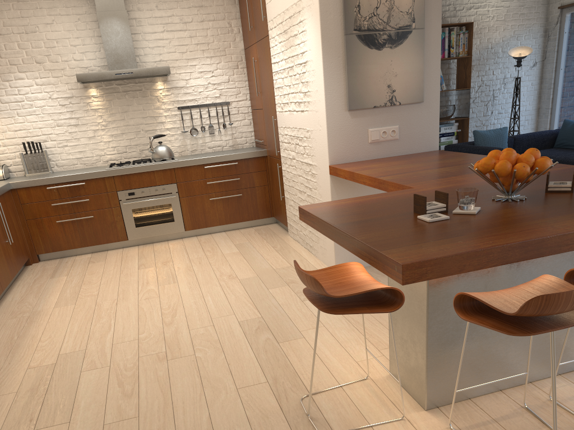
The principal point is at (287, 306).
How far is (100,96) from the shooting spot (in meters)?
5.71

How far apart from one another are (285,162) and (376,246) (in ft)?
12.0

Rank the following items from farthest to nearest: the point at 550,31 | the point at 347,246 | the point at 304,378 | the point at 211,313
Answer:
the point at 550,31 > the point at 211,313 > the point at 304,378 > the point at 347,246

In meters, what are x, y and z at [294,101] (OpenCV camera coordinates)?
(0.07, -1.87, 4.47)

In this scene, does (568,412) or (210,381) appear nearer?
(568,412)

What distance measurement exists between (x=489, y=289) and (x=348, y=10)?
2527mm

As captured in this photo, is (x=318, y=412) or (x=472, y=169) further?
(x=318, y=412)

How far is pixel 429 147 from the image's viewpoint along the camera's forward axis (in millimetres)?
4125

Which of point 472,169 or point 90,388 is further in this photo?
point 90,388

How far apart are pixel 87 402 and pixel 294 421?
1.19 metres

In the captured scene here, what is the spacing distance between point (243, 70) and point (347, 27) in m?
2.77

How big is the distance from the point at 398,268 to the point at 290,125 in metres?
3.57

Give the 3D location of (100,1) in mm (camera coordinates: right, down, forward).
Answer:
(-1968, -3204, 5143)

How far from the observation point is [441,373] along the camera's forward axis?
2.29m

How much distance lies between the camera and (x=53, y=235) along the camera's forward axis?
5540 millimetres

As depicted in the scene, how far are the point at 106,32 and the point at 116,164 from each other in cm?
137

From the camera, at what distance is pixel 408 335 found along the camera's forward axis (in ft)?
7.74

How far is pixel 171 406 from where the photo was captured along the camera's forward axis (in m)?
2.59

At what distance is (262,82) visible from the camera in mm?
5440

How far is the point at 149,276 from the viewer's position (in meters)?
4.71

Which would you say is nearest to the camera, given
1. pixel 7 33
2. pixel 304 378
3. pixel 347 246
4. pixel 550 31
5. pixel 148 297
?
pixel 347 246

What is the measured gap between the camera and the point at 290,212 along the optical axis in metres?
5.35

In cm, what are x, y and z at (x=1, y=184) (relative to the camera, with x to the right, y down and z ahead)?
(-299, -127, 511)
